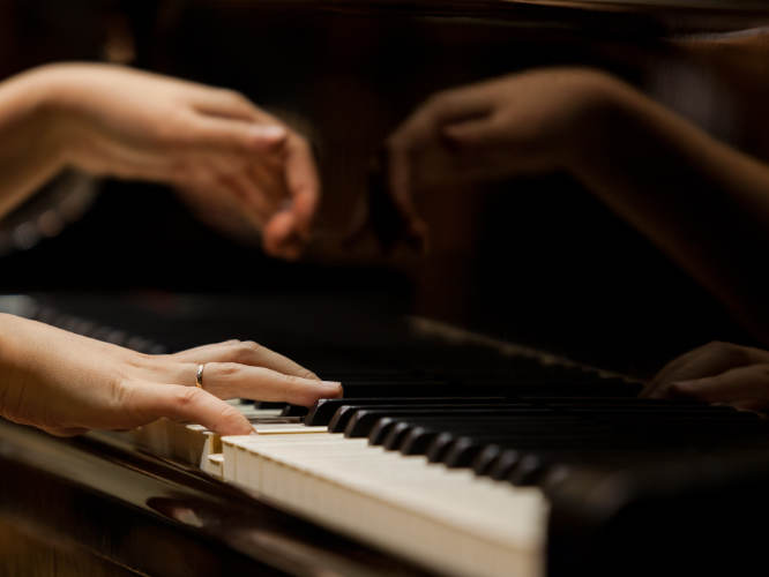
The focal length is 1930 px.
Depth reading at the spot at pixel [117, 398] (metres)? Digits only.

0.840

How far back from the lens is the black piano key at [441, 410] (metres)? Digits only.

0.839

Measured from the camera, is the spot at pixel [538, 261] farther than the spot at pixel [71, 364]? Answer yes or no.

yes

What's the distance to the spot at pixel [441, 224] from the camera position (metres)? Digits only.

1.037

